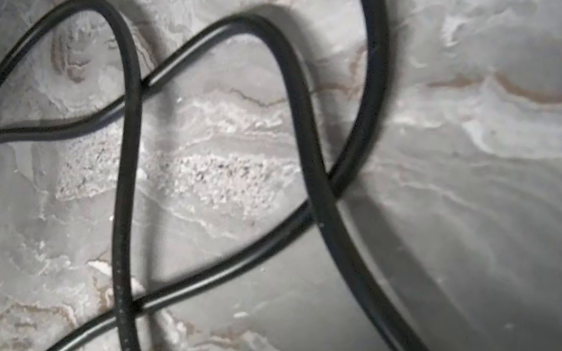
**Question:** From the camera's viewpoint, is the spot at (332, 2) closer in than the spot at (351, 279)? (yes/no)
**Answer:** no

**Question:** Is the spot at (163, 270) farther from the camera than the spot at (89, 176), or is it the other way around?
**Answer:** the spot at (89, 176)

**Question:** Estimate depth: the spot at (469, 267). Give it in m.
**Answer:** 0.094 metres

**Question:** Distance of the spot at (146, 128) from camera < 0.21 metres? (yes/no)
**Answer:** yes

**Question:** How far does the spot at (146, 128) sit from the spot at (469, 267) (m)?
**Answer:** 0.091 metres

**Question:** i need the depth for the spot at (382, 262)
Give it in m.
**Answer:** 0.100 metres

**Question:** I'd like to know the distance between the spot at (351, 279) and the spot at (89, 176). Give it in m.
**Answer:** 0.090 metres

